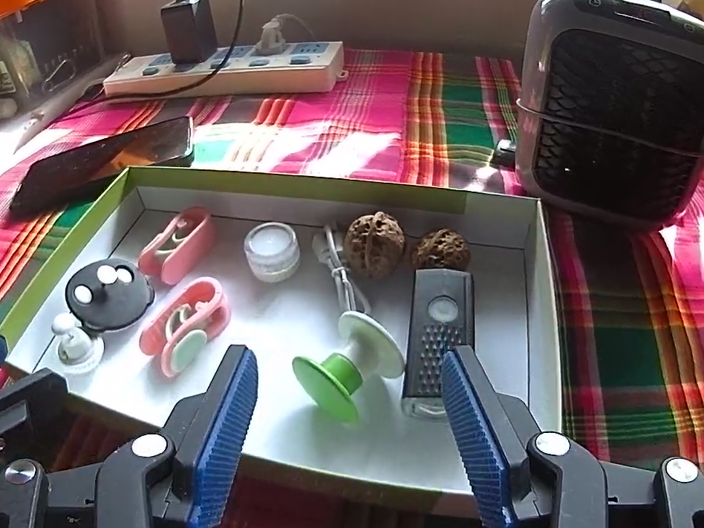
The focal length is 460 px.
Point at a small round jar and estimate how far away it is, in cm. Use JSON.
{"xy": [272, 247], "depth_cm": 22.4}
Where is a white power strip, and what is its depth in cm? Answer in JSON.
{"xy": [310, 66], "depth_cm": 38.7}
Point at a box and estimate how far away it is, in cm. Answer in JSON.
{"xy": [392, 458], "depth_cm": 16.1}
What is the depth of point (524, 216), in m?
0.220
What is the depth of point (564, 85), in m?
0.208
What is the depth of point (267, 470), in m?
0.138
